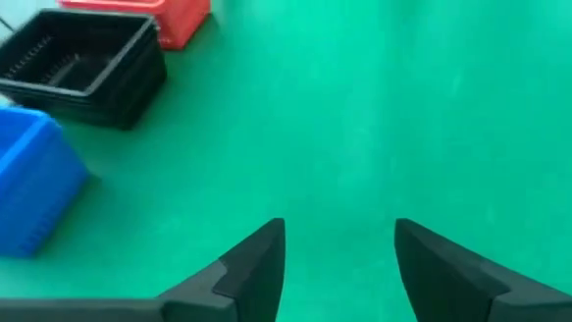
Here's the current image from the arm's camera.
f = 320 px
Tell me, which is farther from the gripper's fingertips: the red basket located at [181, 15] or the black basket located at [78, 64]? black basket
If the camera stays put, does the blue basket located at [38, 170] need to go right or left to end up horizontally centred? right
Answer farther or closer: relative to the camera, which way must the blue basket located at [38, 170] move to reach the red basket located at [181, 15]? farther
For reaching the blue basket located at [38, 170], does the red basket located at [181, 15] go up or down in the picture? down
